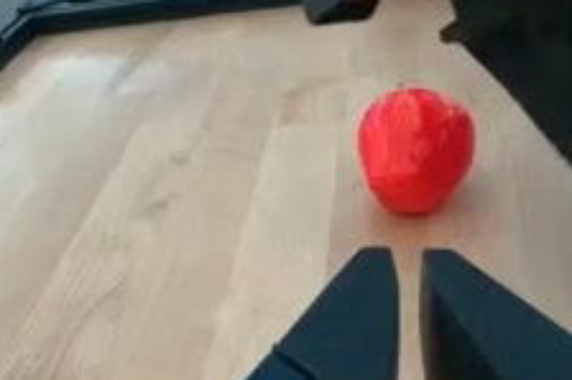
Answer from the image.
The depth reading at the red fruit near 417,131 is 407 mm.
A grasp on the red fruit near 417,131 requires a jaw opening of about 57 mm.
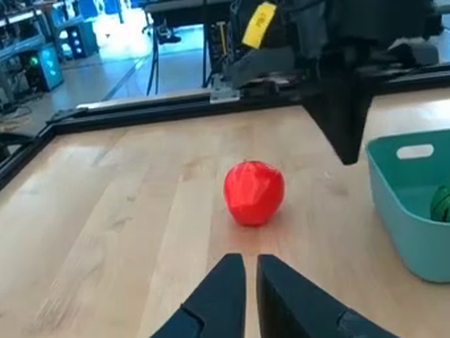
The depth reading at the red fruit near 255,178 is 407 mm.
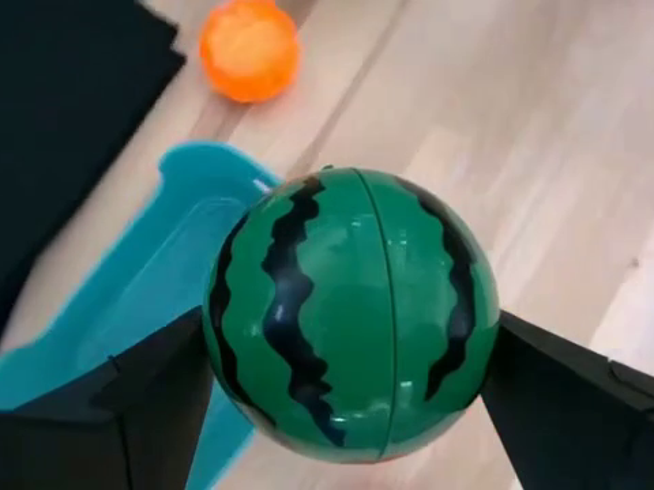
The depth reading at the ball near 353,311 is 66 mm.
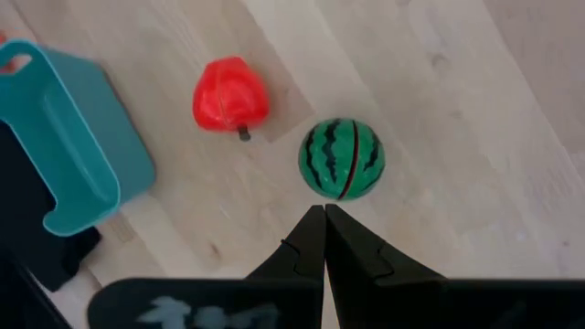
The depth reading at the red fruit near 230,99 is 208 mm.
